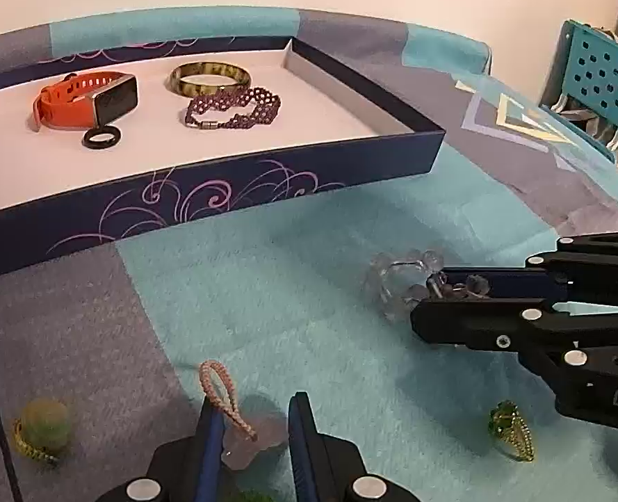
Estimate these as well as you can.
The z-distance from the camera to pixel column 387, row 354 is 14.6 cm.
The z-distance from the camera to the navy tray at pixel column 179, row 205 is 16.7 cm.
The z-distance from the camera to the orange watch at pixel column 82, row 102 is 20.3 cm.
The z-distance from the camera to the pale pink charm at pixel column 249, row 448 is 10.9 cm.
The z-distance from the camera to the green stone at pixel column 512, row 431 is 12.8 cm.
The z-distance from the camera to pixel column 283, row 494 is 10.3 cm.
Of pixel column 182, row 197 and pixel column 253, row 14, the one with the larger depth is pixel column 253, row 14.
